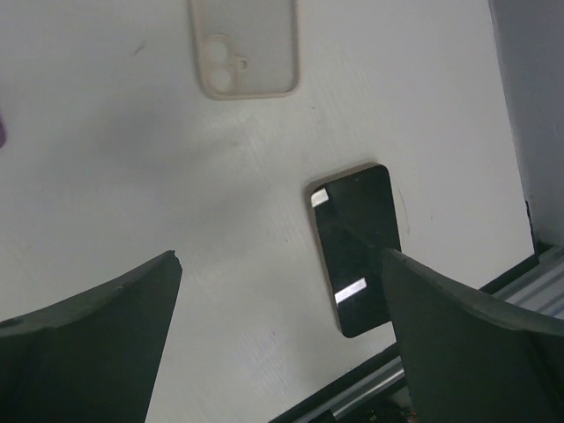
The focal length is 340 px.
From the metal rail at (529, 273), how far is the beige case at (244, 48)?
Answer:
~15.8 inches
Find the distance between the beige case at (244, 48) and the camera.
Answer:
~9.9 inches
quick check: point (192, 122) or point (367, 351) closer to cam?
Answer:
Point (192, 122)
